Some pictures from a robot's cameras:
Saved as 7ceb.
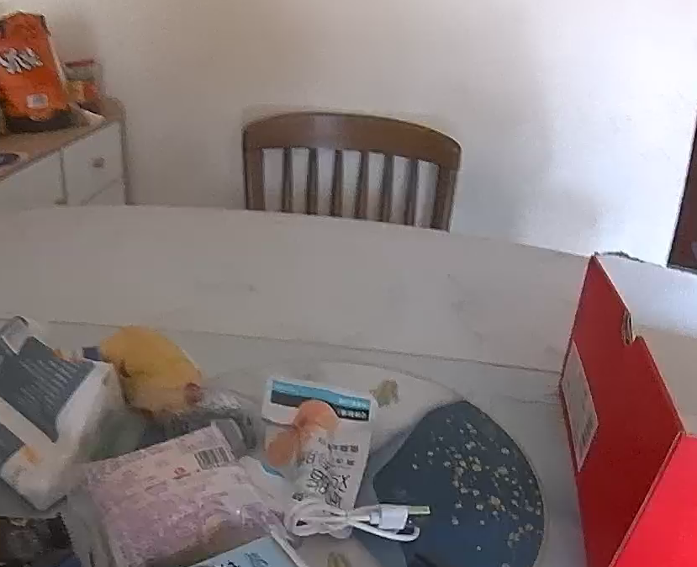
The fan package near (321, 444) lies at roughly 34 cm from the camera.
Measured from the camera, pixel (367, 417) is 38 cm away.
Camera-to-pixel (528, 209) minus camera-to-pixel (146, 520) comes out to 113 cm.
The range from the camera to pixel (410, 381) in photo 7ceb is 45 cm.
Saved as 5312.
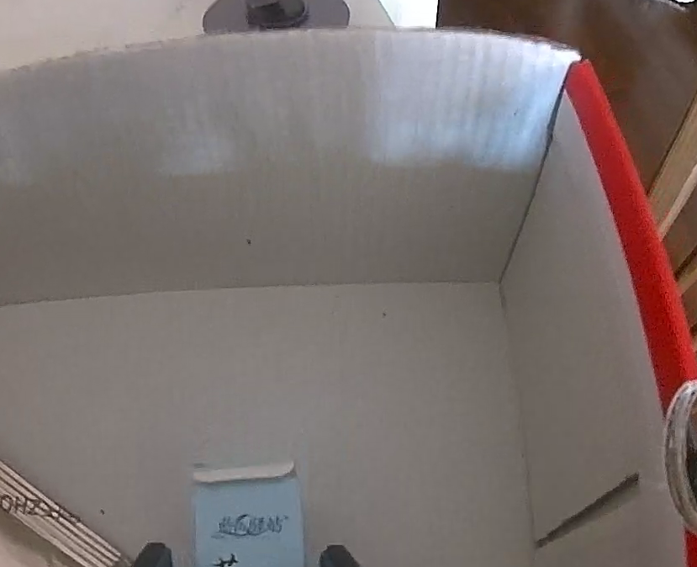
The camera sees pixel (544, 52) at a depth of 15 cm.
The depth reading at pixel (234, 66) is 16 cm.
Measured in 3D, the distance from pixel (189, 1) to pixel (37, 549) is 33 cm.
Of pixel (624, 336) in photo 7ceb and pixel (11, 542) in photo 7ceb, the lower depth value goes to pixel (11, 542) in photo 7ceb.
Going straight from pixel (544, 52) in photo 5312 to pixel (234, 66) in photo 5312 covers 8 cm.
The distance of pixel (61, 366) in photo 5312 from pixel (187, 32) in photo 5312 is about 22 cm.
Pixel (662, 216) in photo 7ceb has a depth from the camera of 135 cm.
